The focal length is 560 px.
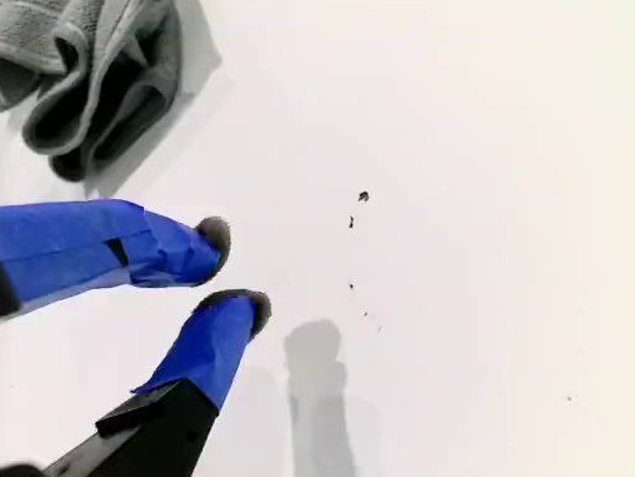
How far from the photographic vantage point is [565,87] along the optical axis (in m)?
0.130

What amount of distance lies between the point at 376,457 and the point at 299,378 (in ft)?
0.097

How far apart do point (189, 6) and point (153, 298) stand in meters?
0.138

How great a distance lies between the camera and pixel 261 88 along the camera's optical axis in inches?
7.83

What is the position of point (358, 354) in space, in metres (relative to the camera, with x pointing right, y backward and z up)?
(0.010, -0.143, -0.029)

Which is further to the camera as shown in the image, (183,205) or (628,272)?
(183,205)

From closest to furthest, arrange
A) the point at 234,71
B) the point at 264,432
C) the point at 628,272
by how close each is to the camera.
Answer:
the point at 628,272 → the point at 264,432 → the point at 234,71

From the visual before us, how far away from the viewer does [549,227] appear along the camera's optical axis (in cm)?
12.3

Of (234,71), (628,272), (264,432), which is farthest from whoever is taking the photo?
(234,71)

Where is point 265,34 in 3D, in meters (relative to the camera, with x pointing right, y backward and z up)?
(-0.019, -0.208, 0.075)

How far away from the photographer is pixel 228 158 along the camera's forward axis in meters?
0.198

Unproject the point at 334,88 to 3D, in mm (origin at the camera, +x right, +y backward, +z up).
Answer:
(5, -175, 46)

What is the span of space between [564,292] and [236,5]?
0.173m

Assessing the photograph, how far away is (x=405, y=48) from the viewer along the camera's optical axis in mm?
163

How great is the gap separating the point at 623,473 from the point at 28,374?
0.747 feet

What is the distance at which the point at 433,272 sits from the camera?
13.7 cm

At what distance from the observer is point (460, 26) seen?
0.153 metres

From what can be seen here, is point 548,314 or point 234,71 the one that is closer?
point 548,314

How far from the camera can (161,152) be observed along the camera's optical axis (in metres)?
0.229

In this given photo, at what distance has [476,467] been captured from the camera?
0.119 meters

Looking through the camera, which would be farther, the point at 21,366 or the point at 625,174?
the point at 21,366

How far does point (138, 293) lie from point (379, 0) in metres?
0.129
